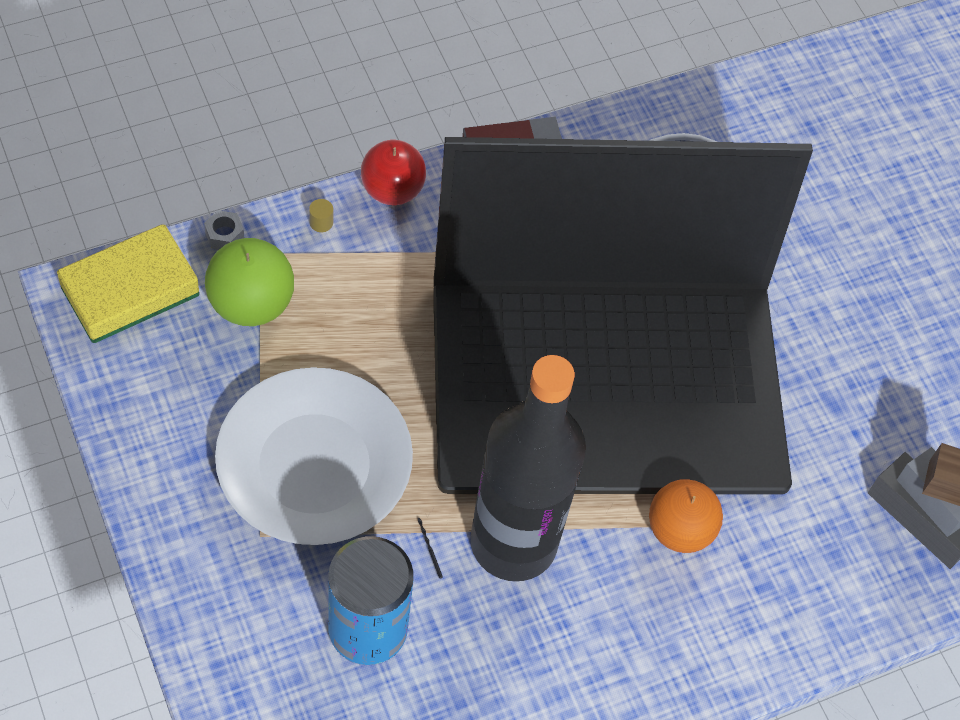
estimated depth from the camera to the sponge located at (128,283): 1.6 m.
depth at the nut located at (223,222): 1.6 m.
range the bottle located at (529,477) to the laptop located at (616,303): 0.3 m.
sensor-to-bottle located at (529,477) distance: 1.3 m.
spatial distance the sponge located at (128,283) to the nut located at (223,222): 0.1 m.
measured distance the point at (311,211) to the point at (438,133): 0.9 m.
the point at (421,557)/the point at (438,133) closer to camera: The point at (421,557).
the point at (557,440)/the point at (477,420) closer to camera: The point at (557,440).
